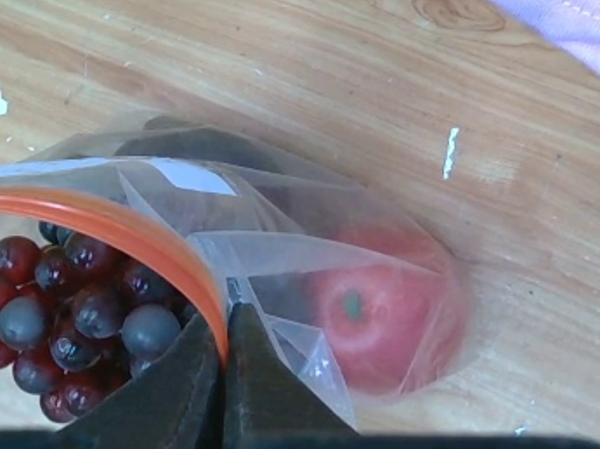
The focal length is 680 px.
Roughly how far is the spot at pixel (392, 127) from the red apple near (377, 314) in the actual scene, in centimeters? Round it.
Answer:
approx. 10cm
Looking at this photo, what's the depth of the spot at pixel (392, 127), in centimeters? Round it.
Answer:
approx. 35cm
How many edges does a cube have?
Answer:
Twelve edges
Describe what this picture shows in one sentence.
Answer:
A dark gripper is over a wood-grain surface, near a bunch of dark red grapes, a curved orange band and a clear plastic bag with a red, apple-like fruit inside.
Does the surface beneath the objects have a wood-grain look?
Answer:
Yes, it does.
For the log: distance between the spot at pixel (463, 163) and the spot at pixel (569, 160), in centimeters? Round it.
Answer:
approx. 5cm
